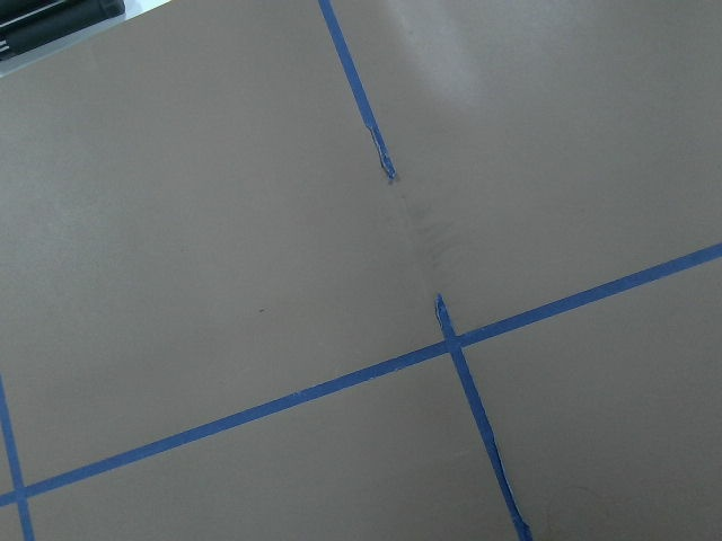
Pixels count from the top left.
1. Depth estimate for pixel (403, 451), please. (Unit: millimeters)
413 mm
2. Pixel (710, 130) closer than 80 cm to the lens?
Yes
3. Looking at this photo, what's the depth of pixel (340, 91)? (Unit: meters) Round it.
0.47 m
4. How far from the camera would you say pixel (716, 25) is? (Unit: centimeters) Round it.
42 cm
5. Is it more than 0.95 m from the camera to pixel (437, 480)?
No
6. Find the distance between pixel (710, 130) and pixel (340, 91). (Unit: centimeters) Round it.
30 cm
